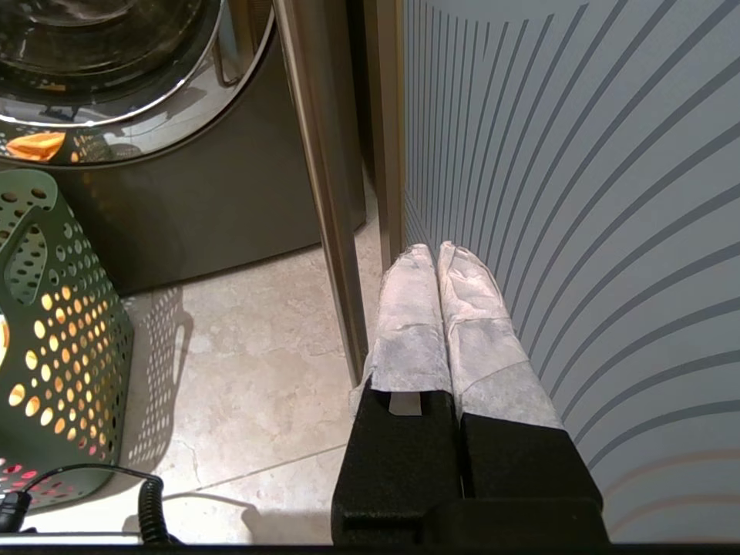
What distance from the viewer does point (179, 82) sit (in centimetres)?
64.5

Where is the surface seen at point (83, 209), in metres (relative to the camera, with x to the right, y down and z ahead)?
(-0.423, -0.101, 0.753)

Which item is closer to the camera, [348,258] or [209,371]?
[348,258]

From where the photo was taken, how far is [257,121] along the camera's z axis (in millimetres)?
717

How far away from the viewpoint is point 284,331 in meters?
0.857

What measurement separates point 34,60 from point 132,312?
433 millimetres

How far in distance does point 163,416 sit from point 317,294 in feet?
1.035

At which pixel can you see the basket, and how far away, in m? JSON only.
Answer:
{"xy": [54, 332], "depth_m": 0.608}

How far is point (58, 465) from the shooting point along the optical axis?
24.03 inches

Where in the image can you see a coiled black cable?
(146,501)

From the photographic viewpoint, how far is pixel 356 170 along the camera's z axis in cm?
86.2

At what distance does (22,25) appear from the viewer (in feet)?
1.879

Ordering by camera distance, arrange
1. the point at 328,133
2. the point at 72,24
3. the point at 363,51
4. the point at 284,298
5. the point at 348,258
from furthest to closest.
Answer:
1. the point at 284,298
2. the point at 363,51
3. the point at 72,24
4. the point at 348,258
5. the point at 328,133

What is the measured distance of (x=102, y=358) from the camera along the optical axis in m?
0.719

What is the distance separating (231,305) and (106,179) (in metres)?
0.286

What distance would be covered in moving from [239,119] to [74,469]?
19.86 inches

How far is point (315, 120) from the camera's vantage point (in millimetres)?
289

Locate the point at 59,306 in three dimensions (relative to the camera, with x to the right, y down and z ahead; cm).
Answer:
(-38.2, 3.6, 62.8)

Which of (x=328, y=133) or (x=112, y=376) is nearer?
(x=328, y=133)
